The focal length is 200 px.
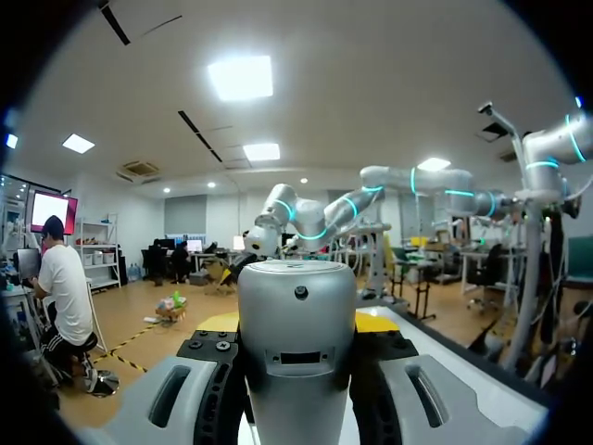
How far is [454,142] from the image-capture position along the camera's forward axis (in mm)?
2408

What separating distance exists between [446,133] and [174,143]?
4.337 metres

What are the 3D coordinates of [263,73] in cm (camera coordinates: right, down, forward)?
(-35.3, -146.1, 139.0)

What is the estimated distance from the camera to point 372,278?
7.740 feet

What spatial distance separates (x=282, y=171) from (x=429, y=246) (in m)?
3.794

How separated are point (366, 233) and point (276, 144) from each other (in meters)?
2.064

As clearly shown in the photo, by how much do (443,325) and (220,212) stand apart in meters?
5.304

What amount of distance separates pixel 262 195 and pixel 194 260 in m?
2.633

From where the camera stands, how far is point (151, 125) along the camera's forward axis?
1778 mm

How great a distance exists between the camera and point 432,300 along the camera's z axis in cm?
249.8

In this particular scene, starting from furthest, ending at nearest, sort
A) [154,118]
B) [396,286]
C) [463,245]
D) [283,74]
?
1. [463,245]
2. [396,286]
3. [154,118]
4. [283,74]

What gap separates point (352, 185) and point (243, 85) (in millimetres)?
4104

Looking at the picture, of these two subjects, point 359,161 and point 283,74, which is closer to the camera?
point 283,74

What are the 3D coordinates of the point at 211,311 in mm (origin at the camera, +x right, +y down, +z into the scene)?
(-1354, 1250, 2564)

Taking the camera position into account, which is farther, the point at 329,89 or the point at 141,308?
the point at 141,308

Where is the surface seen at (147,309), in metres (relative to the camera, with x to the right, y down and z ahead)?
(-2.404, 1.251, 2.184)

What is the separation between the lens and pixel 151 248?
14.022 feet

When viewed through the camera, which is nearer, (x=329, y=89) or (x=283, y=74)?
(x=283, y=74)

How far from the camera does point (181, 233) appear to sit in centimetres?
479.9

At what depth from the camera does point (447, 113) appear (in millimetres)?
1731

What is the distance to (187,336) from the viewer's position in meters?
1.694

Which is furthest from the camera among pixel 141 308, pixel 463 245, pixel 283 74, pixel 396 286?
pixel 463 245

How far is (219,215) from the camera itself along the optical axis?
4.937 meters
